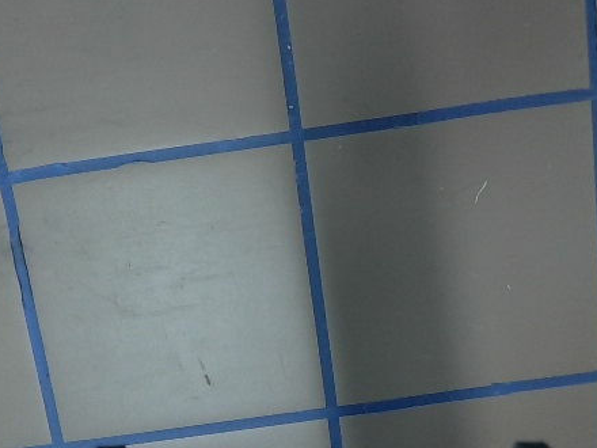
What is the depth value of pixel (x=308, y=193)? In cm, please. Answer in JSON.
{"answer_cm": 51.5}
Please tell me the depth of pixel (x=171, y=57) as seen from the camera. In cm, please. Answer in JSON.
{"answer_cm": 49.3}
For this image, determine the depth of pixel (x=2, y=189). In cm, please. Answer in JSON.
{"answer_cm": 50.2}
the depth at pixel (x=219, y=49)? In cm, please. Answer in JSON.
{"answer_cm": 49.4}
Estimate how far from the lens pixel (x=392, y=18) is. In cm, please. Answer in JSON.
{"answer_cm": 49.6}
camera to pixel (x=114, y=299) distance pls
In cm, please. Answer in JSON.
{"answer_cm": 52.1}
